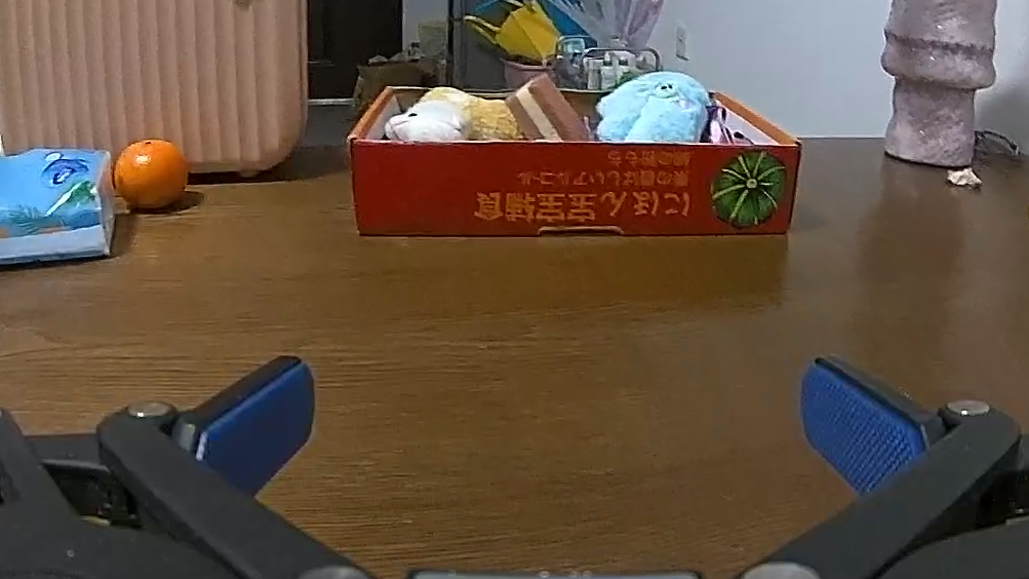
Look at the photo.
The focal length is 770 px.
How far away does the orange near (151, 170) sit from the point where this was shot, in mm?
The depth is 555 millimetres.
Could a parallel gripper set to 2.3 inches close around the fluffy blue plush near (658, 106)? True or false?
false
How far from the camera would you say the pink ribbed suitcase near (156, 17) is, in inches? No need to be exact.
Around 23 inches.
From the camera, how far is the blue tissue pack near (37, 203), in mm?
About 436 millimetres.
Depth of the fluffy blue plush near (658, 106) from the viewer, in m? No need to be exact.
0.57 metres or so.
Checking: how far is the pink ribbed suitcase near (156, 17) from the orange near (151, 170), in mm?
139 millimetres
